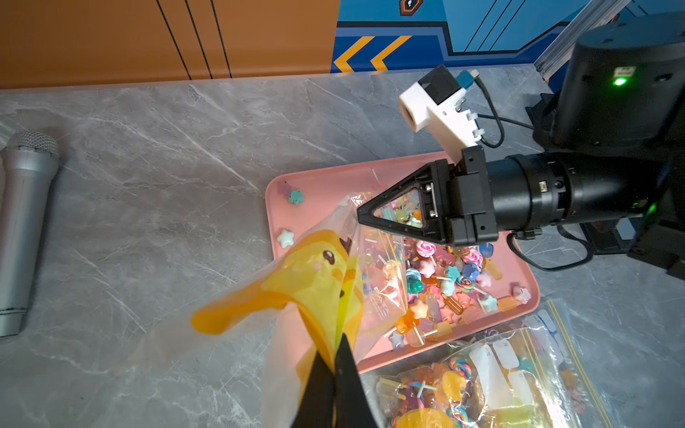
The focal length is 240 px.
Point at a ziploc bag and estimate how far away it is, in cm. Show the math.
Pixel: (496, 384)
Edges: (394, 377), (561, 377)
Size in pixels = 561 − 394 = 167 px
True size ≈ 18.7 cm
Depth = focal length × true size / size in pixels = 240 × 18.7 / 167 = 26.9 cm
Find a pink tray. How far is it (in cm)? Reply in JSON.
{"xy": [326, 184], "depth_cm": 38.6}
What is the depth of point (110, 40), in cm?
37.0
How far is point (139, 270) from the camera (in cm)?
30.4
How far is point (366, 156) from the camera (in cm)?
42.6
